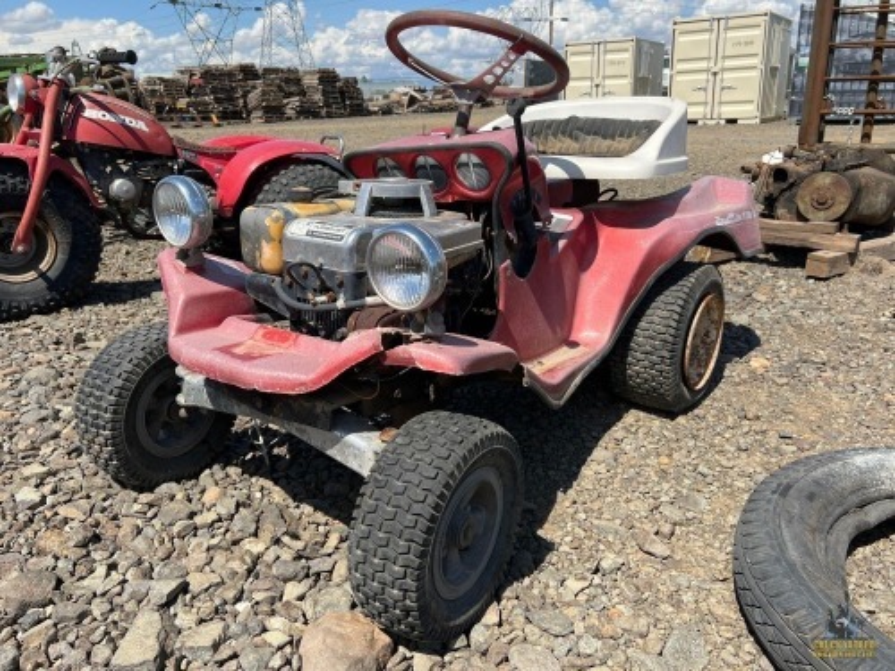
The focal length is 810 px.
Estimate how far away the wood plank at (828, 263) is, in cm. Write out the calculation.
Opposite edges: (805, 263), (850, 267)
Actual size ≈ 31.6 cm
Size in the image = √((850 - 805)² + (267 - 263)²) = 45 px
Distance = focal length · actual size / size in the image = 810 · 31.6 / 45 = 568.8 cm
